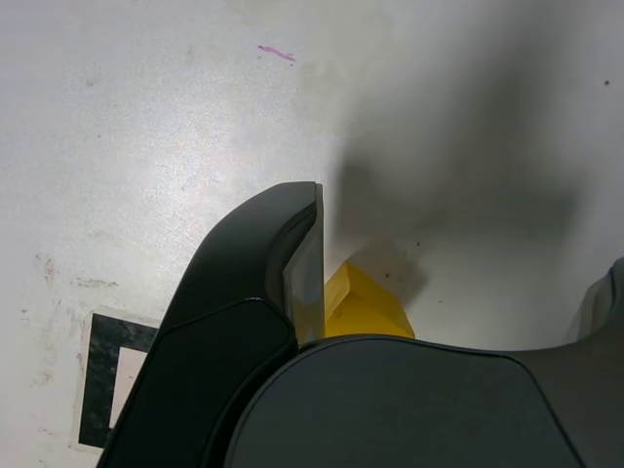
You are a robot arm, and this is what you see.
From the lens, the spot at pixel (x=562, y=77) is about seven inches away.
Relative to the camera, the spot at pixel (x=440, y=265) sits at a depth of eight inches.
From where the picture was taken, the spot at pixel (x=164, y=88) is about seven inches away.
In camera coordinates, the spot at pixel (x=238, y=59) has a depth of seven inches.
